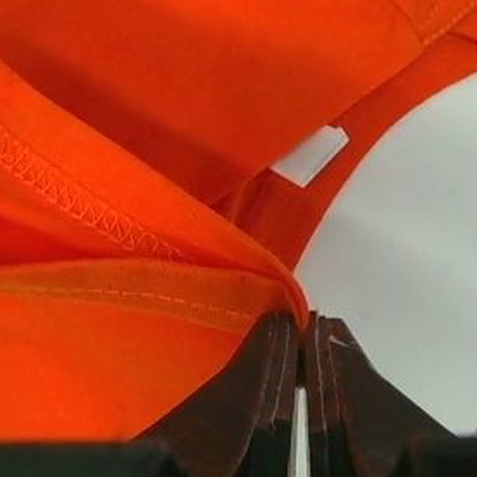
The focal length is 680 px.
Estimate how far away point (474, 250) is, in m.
0.307
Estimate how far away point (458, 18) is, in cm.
26.3
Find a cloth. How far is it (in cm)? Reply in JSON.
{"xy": [50, 38], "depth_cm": 23.4}
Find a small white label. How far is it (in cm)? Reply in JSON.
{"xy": [302, 166], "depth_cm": 26.8}
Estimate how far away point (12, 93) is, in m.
0.178
